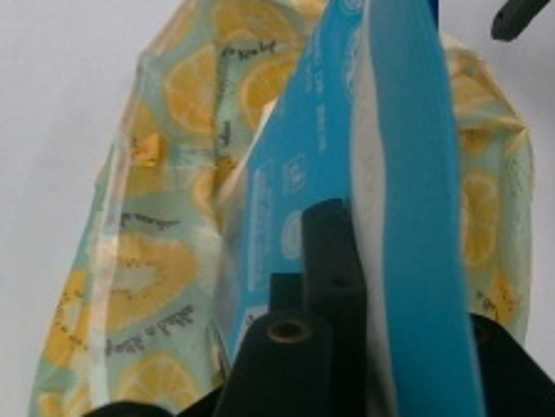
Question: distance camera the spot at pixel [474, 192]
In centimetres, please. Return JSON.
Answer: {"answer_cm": 26.2}

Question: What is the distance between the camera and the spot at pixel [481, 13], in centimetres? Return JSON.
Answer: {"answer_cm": 37.1}

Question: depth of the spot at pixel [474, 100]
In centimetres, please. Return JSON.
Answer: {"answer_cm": 26.5}

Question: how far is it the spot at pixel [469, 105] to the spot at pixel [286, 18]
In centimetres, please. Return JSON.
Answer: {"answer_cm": 10.0}

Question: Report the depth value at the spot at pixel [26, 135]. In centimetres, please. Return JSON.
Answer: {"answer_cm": 31.8}

